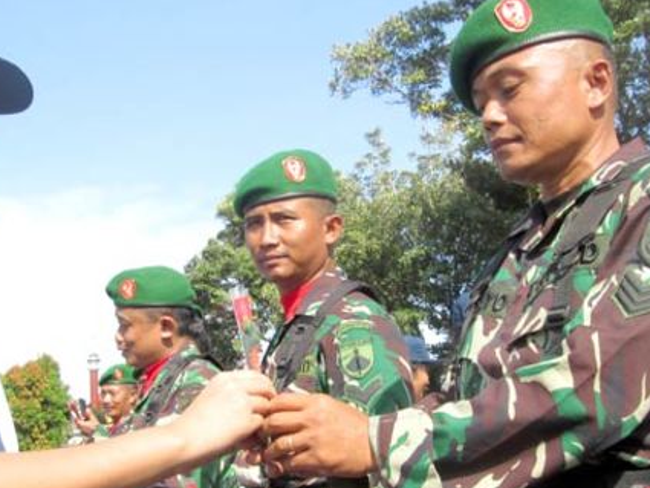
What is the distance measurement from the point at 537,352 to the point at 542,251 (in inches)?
14.1

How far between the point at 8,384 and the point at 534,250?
129 ft

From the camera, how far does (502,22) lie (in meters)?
2.33

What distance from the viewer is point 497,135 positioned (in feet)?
7.77

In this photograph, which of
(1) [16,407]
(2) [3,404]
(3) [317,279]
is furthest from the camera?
(1) [16,407]

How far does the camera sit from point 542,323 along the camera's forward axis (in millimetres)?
2021

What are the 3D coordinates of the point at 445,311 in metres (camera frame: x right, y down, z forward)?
(2.46, 1.37, 22.26)

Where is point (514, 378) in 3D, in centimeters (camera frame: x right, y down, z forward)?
(32, 23, 187)

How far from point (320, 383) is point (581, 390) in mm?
1753

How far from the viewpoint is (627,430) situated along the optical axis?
5.98 feet

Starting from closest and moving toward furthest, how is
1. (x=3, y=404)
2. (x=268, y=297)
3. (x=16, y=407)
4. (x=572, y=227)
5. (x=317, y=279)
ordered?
(x=3, y=404), (x=572, y=227), (x=317, y=279), (x=268, y=297), (x=16, y=407)

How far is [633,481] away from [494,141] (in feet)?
2.63

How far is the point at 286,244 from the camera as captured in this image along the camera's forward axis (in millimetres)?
4110

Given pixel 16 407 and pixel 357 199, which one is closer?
pixel 357 199

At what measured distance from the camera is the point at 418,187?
23.2 m

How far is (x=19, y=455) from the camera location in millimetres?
1621

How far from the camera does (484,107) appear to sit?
8.01 ft

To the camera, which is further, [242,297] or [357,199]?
[357,199]

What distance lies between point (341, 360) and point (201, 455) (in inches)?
65.2

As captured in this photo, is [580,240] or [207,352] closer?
[580,240]

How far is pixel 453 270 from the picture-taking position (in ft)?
70.4

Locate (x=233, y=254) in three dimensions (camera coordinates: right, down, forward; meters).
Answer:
(-2.57, 0.30, 30.55)

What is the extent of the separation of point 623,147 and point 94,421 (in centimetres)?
720
